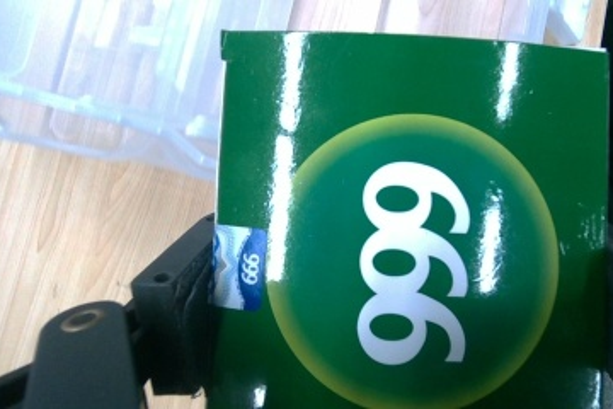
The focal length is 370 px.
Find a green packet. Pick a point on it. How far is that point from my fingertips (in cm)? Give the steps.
Where the fingertips would meet: at (387, 229), depth ≈ 11.4 cm
Green packet: at (409, 295), depth ≈ 7.2 cm
Forward = object depth − fingertip depth = 7.2 − 11.4 = -4.2 cm
Right of the fingertips ≈ 0.1 cm
Down from the fingertips ≈ 1.0 cm
Total distance = √(forward² + right² + down²) = √((-4.2)² + 0.1² + 1.0²) = 4.3 cm
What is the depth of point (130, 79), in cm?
31.8
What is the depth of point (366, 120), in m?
0.07
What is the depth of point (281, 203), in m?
0.07
